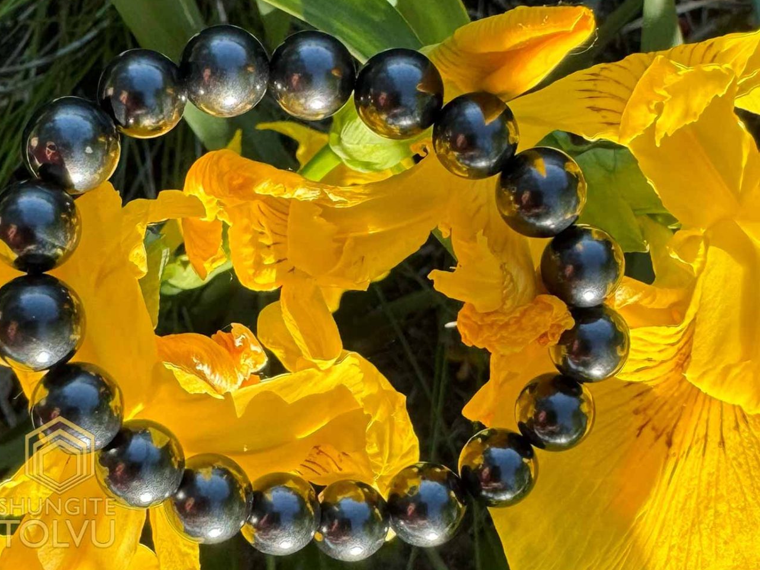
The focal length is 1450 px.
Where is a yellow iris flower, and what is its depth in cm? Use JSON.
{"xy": [375, 210], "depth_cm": 16.8}
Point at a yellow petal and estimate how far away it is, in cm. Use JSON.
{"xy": [298, 426], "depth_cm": 16.7}
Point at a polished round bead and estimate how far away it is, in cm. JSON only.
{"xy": [35, 322], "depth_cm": 15.6}
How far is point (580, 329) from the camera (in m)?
0.170
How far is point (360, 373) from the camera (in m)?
0.168
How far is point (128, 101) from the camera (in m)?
0.167
